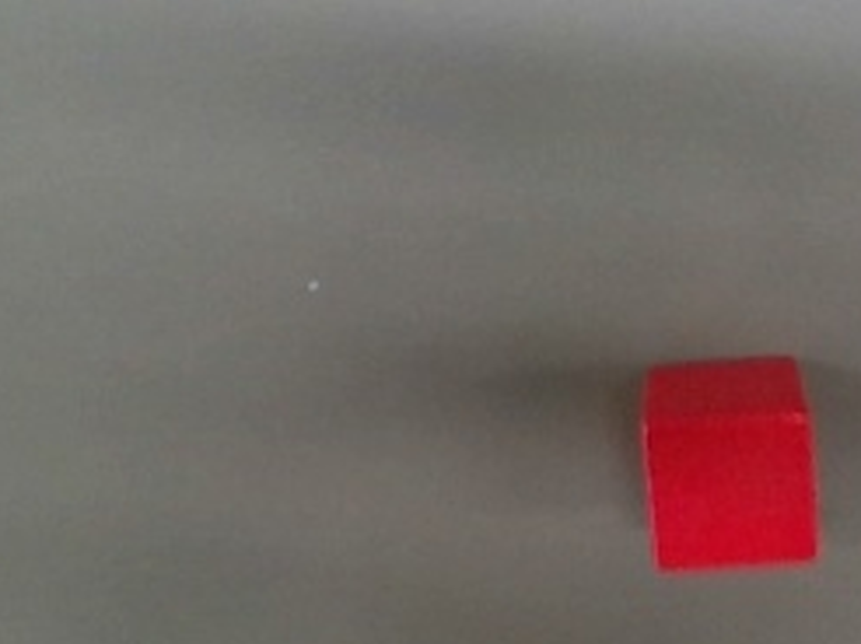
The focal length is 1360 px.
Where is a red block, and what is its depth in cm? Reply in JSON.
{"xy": [722, 421], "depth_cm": 40.0}
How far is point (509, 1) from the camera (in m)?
0.413
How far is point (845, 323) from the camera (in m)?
0.437
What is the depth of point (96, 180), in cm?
43.1
